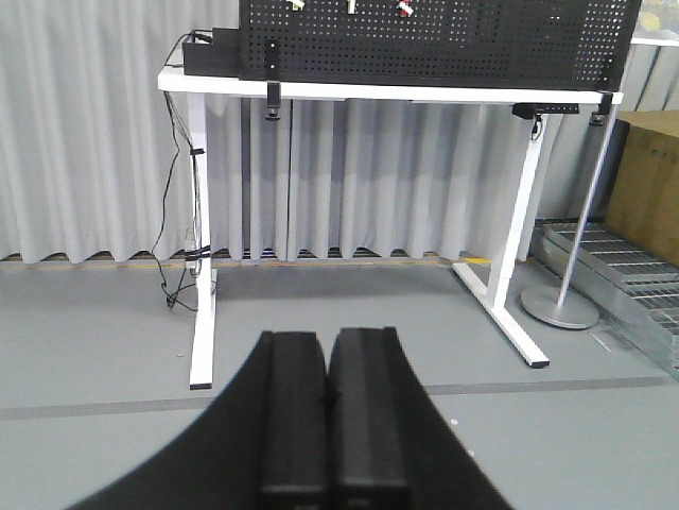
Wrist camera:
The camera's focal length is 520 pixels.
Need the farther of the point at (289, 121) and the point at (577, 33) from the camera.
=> The point at (289, 121).
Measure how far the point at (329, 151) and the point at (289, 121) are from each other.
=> Around 0.20m.
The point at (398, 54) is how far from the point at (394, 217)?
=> Around 1.04m.
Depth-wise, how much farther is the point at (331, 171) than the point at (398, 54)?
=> Around 0.82m.
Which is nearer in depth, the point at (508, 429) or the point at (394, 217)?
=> The point at (508, 429).
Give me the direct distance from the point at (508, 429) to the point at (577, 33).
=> Around 1.04m.
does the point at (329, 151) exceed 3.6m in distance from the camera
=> Nope.
